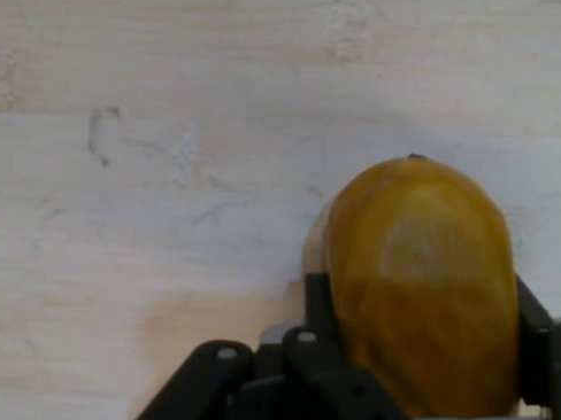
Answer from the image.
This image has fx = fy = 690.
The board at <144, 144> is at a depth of 25.8 centimetres.
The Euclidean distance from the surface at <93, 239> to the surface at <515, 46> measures 16.8 centimetres.
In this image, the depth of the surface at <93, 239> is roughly 25.5 centimetres.
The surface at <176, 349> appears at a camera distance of 24.7 centimetres.
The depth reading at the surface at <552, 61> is 24.9 centimetres.
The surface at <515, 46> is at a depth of 25.0 centimetres.
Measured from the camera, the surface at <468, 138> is 24.8 centimetres away.
